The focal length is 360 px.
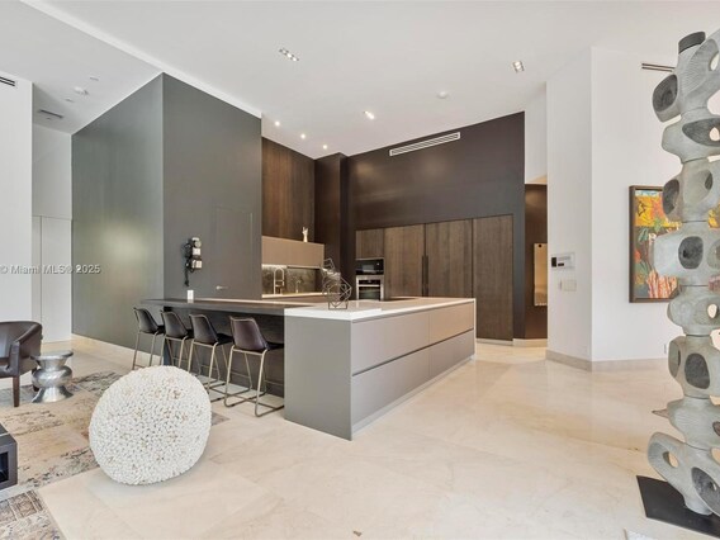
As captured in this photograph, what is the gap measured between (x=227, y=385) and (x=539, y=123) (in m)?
6.53

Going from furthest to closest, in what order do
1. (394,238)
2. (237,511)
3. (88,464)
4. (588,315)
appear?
(394,238)
(588,315)
(88,464)
(237,511)

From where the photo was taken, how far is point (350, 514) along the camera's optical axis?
1.95m

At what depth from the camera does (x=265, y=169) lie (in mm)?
7847

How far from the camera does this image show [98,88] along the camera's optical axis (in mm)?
5538

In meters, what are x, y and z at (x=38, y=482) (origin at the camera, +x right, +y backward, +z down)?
(-2.05, -2.20, 1.35)

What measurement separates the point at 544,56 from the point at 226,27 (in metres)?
4.39

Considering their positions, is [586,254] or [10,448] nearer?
[10,448]

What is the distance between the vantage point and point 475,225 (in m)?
7.35

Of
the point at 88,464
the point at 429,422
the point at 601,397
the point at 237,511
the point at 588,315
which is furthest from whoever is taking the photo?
the point at 588,315

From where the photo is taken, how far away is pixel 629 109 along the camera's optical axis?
5291 millimetres

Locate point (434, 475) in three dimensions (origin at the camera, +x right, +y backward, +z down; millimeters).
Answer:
(471, -2349, 1328)

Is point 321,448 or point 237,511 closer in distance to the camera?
point 237,511

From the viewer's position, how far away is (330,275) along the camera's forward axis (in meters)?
3.61

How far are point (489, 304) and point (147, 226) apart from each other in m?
6.17

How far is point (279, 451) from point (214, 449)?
498 millimetres

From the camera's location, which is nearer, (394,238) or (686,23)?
(686,23)

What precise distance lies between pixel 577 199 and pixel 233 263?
5455mm

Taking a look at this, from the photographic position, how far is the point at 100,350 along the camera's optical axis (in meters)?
6.17

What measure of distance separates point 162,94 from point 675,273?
6137mm

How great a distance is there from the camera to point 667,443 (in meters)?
2.13

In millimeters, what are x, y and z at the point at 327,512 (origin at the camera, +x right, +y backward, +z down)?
(-181, -1957, 1322)

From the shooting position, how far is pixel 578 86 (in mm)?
5370
